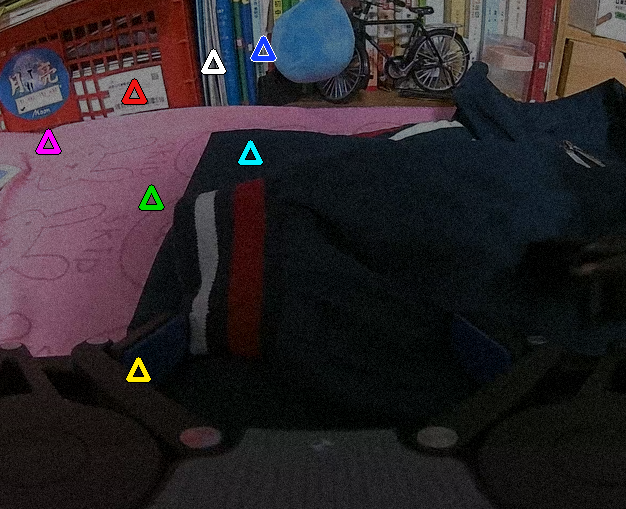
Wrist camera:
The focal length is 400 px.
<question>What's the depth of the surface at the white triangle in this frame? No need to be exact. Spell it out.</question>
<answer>Three hundred twenty-three millimetres</answer>
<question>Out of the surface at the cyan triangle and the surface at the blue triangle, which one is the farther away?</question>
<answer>The surface at the blue triangle</answer>
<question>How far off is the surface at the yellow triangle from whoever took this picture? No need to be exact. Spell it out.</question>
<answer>Ninety-seven millimetres</answer>
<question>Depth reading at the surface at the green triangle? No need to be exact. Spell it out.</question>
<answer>Two hundred thirty-six millimetres</answer>
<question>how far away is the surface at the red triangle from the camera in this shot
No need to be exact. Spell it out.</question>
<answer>Three hundred twenty-four millimetres</answer>
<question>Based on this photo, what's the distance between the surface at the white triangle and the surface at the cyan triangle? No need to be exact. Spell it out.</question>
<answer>One hundred fifty-four millimetres</answer>
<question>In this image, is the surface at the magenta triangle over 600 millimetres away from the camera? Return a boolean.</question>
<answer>False</answer>
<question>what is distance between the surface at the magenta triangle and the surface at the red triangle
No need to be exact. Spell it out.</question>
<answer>Ninety-eight millimetres</answer>
